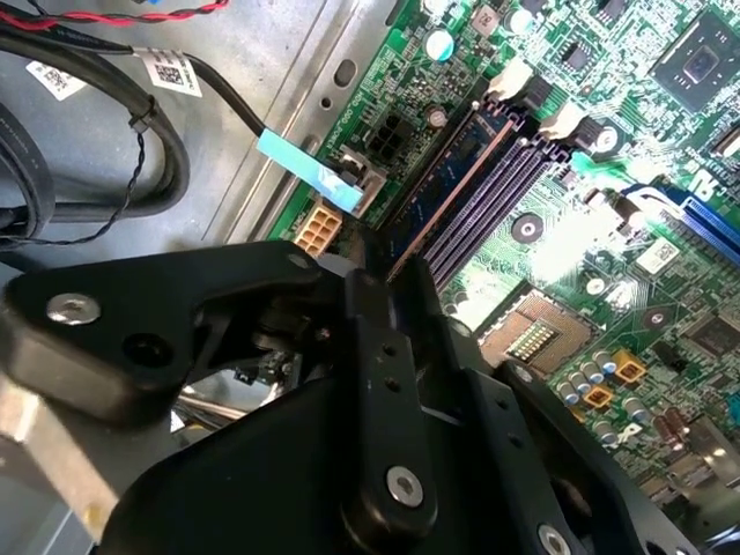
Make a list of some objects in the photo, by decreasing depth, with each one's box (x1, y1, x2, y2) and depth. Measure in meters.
1. green computer motherboard: [318, 0, 740, 504]; 0.183 m
2. black cable: [0, 103, 56, 237]; 0.136 m
3. black cable: [0, 27, 190, 222]; 0.131 m
4. black cable: [0, 2, 266, 136]; 0.115 m

